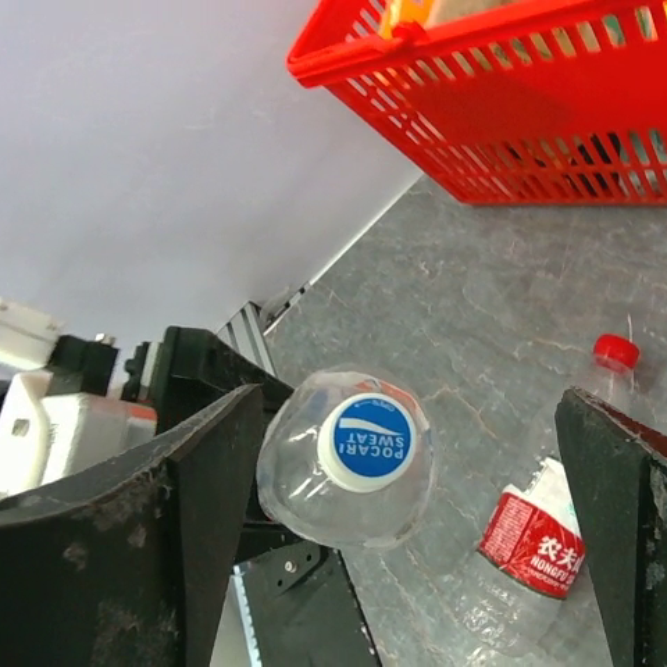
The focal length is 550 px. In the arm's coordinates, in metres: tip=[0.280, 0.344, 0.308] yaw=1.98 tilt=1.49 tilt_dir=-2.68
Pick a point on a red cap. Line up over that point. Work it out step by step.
Red cap: at (610, 348)
Where the gripper would land: (655, 569)
Error right in the image ≈ 0.013 m (measured parallel to the ground, though from here the point appears left of the landing spot)
Error up in the image ≈ 0.141 m
Image right, in the arm's axes = (cos(yaw), sin(yaw)) = (cos(1.98), sin(1.98)) = (-0.398, 0.917)
Image up, in the arm's axes = (-sin(yaw), cos(yaw)) = (-0.917, -0.398)
Move = error right * image right + error up * image up = 0.013 * (-0.398, 0.917) + 0.141 * (-0.917, -0.398) = (-0.134, -0.044) m
Goal = tip + move = (0.280, 0.344) + (-0.134, -0.044) = (0.146, 0.300) m
Length of the move = sqrt((-0.134)^2 + (-0.044)^2) = 0.141 m
Lined up before the move (within 0.02 m)? 0.141 >= 0.02, so no
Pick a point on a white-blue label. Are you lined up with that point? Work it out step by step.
White-blue label: at (373, 434)
Where the gripper would land: (655, 569)
Error right in the image ≈ -0.025 m
Error up in the image ≈ 0.002 m
Image right, in the arm's axes = (cos(yaw), sin(yaw)) = (cos(1.98), sin(1.98)) = (-0.398, 0.917)
Image up, in the arm's axes = (-sin(yaw), cos(yaw)) = (-0.917, -0.398)
Move = error right * image right + error up * image up = -0.025 * (-0.398, 0.917) + 0.002 * (-0.917, -0.398) = (0.008, -0.024) m
Goal = tip + move = (0.280, 0.344) + (0.008, -0.024) = (0.288, 0.320) m
Length of the move = sqrt(0.008^2 + (-0.024)^2) = 0.025 m
Lined up (within 0.02 m)? 0.025 >= 0.02, so no
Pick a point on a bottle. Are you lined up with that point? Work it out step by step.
Bottle: at (345, 475)
Where the gripper would land: (655, 569)
Error right in the image ≈ -0.034 m
Error up in the image ≈ -0.010 m (measured parallel to the ground, though from here the point appears above the landing spot)
Image right, in the arm's axes = (cos(yaw), sin(yaw)) = (cos(1.98), sin(1.98)) = (-0.398, 0.917)
Image up, in the arm's axes = (-sin(yaw), cos(yaw)) = (-0.917, -0.398)
Move = error right * image right + error up * image up = -0.034 * (-0.398, 0.917) + (-0.010) * (-0.917, -0.398) = (0.023, -0.027) m
Goal = tip + move = (0.280, 0.344) + (0.023, -0.027) = (0.303, 0.317) m
Length of the move = sqrt(0.023^2 + (-0.027)^2) = 0.035 m
Lined up (within 0.02 m)? 0.035 >= 0.02, so no
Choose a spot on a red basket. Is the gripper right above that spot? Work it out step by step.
Red basket: at (539, 100)
Where the gripper would land: (655, 569)
Error right in the image ≈ 0.027 m (measured parallel to the ground, though from here the point appears left of the landing spot)
Error up in the image ≈ 0.285 m
Image right, in the arm's axes = (cos(yaw), sin(yaw)) = (cos(1.98), sin(1.98)) = (-0.398, 0.917)
Image up, in the arm's axes = (-sin(yaw), cos(yaw)) = (-0.917, -0.398)
Move = error right * image right + error up * image up = 0.027 * (-0.398, 0.917) + 0.285 * (-0.917, -0.398) = (-0.272, -0.089) m
Goal = tip + move = (0.280, 0.344) + (-0.272, -0.089) = (0.008, 0.255) m
Length of the move = sqrt((-0.272)^2 + (-0.089)^2) = 0.286 m
Lined up (within 0.02 m)? 0.286 >= 0.02, so no
